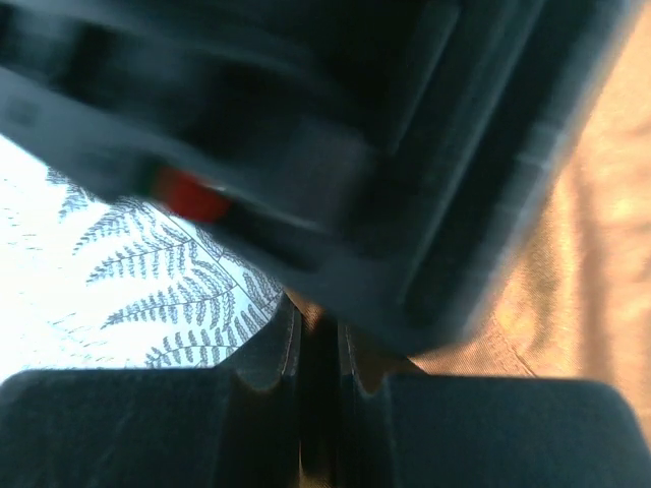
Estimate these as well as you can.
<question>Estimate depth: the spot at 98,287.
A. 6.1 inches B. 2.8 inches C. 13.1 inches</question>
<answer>A.</answer>
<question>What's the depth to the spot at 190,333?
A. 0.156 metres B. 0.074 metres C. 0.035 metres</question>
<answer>A.</answer>
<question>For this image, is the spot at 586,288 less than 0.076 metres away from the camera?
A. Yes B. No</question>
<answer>B.</answer>
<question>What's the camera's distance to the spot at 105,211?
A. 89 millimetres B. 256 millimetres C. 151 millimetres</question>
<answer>C.</answer>
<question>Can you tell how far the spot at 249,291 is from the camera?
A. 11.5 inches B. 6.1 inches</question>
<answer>B.</answer>
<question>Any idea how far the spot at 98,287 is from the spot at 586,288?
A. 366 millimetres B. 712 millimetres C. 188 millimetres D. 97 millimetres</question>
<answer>C.</answer>
